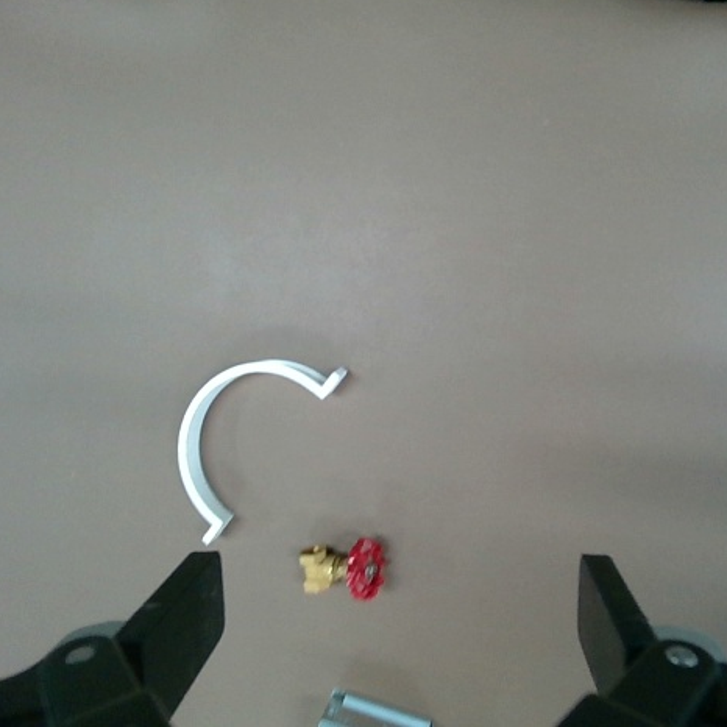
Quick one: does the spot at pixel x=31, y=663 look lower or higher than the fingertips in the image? The spot at pixel x=31, y=663 is lower in the image.
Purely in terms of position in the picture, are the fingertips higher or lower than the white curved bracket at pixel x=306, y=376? In the picture, the fingertips appear lower than the white curved bracket at pixel x=306, y=376.
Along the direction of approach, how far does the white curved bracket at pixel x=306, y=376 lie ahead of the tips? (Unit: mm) Around 359 mm to go.
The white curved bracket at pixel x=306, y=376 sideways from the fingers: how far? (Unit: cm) Just about 10 cm left.
